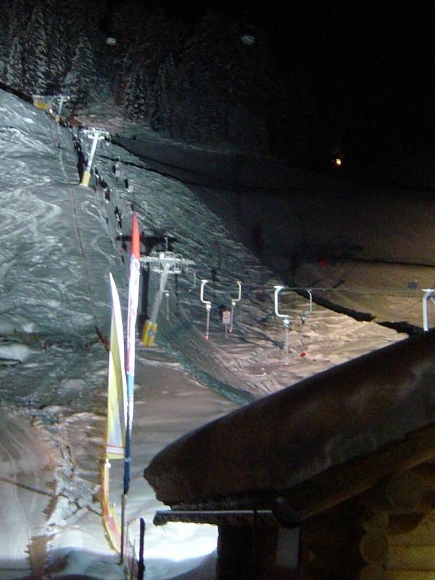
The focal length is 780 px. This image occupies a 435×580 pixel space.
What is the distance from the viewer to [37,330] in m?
23.5

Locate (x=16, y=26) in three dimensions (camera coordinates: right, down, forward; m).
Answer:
(-11.73, -15.39, 44.57)

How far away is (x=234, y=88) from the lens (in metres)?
56.4

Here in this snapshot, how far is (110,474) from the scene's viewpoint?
17010 mm

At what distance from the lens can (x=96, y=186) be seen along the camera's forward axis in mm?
33654

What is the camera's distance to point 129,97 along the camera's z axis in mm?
51685

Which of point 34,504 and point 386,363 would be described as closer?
point 386,363

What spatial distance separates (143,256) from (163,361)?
6.29 meters

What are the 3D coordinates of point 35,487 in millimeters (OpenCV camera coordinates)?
(-3562, 3850, 15375)

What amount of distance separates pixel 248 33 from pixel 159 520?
50.7 meters

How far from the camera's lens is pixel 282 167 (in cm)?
5483

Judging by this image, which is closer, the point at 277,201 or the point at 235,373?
the point at 235,373

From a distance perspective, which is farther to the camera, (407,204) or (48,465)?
(407,204)

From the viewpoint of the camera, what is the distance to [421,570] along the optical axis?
20.0 feet

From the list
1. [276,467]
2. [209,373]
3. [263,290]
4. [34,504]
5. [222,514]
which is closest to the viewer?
[276,467]

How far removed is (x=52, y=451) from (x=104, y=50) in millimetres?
36697

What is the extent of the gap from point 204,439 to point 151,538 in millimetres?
7699

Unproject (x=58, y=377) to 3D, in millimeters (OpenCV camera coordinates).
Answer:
(-4302, 2350, 21164)

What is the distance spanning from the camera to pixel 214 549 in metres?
13.0

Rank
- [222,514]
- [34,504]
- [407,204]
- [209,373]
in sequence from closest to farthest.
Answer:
1. [222,514]
2. [34,504]
3. [209,373]
4. [407,204]

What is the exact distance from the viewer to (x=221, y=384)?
22.5 m

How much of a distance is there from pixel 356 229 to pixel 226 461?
101ft

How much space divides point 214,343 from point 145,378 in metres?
5.57
